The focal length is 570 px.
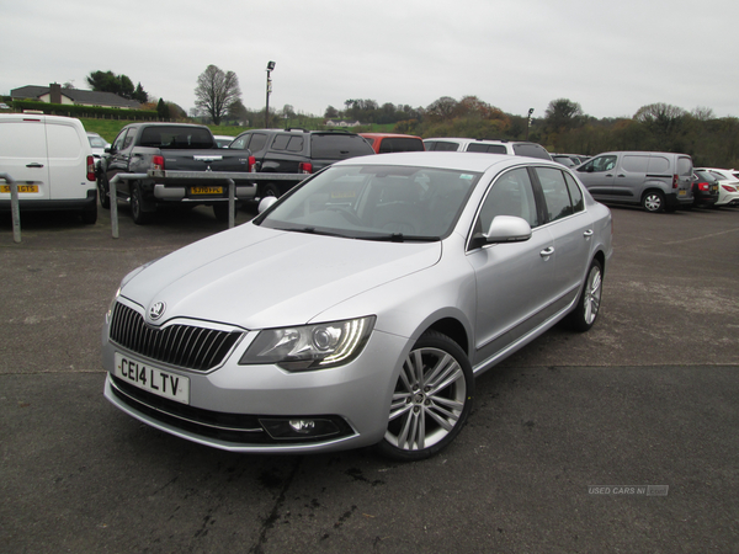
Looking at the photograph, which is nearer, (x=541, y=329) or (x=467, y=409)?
(x=467, y=409)

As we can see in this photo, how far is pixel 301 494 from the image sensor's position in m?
2.66

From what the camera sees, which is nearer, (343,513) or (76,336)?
(343,513)

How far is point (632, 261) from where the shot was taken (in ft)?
30.7

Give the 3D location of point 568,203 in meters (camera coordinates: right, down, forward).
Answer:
(1.70, -0.63, 4.91)

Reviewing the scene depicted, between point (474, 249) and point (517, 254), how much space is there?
1.66ft

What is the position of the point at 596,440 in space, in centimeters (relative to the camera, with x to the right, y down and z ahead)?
(129, 93, 326)

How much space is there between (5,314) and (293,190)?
9.53ft

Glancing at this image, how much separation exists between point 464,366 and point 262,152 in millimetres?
10080

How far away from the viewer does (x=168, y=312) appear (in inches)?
106

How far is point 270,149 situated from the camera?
12.1 metres

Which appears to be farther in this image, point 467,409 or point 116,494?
point 467,409

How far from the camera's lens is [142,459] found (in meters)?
2.88

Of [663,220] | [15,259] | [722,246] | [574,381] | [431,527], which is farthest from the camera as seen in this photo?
[663,220]

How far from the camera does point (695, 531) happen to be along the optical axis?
248 cm

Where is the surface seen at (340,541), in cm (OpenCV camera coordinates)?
(-12, 108, 234)

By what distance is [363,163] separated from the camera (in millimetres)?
4344

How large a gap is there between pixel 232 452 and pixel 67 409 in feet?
4.85

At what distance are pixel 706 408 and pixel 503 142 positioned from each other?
1201cm

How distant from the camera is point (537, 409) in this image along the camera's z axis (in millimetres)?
3643

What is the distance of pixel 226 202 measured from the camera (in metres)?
9.80

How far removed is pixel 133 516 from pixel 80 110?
87343 millimetres

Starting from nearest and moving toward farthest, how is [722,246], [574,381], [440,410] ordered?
[440,410] < [574,381] < [722,246]
